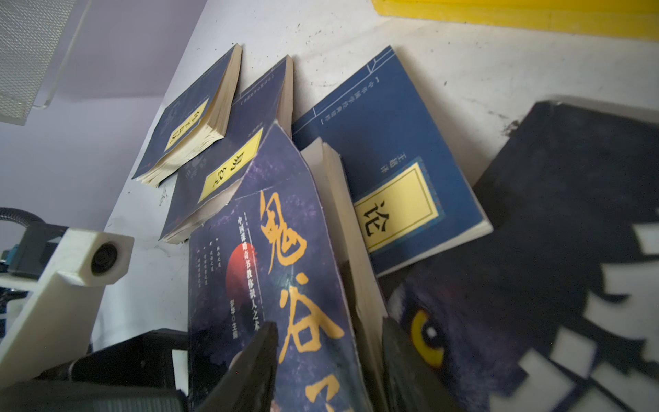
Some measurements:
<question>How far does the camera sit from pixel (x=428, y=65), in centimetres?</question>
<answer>Around 14.8 centimetres.</answer>
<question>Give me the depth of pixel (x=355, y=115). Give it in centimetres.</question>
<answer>About 15.4 centimetres from the camera.</answer>
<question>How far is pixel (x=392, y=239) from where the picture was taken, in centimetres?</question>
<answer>That's 11.2 centimetres.</answer>
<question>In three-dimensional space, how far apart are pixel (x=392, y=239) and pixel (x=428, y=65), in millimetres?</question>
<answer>109 millimetres</answer>
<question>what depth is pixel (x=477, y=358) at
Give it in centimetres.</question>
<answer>About 9.2 centimetres.</answer>
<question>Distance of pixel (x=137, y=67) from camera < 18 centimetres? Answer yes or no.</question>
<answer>no</answer>
